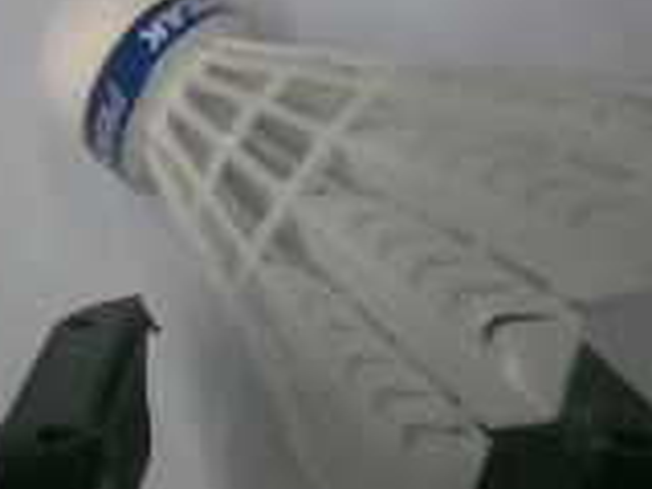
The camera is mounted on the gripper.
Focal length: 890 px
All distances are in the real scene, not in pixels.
The spot at (124, 152) and the spot at (466, 450) are 6.2 centimetres apart.
Looking through the camera, the spot at (124, 152) is about 10.6 centimetres away.
Between the spot at (34, 319) and the spot at (328, 67), the greater distance from the camera belongs to the spot at (34, 319).
As far as I can tell, the spot at (466, 450) is 6.0 centimetres from the camera.
The direct distance between the spot at (34, 319) and the spot at (641, 356) works out to 8.6 centimetres.
The spot at (641, 356) is at a depth of 12.7 centimetres.
In the comparison between the spot at (649, 50) and the spot at (201, 189), the closer to the camera is the spot at (201, 189).
